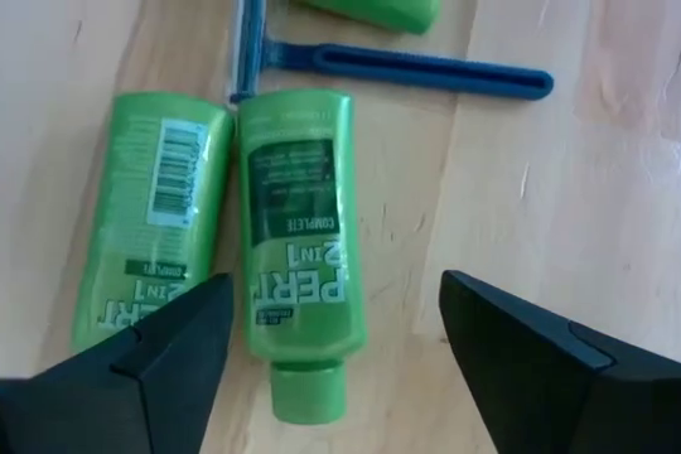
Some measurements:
length (the bottle at [304, 323]) (cm): 10
the bottle at [304, 323] grip opening (cm): 3
distance camera to the bottle at [304, 323] (cm): 11
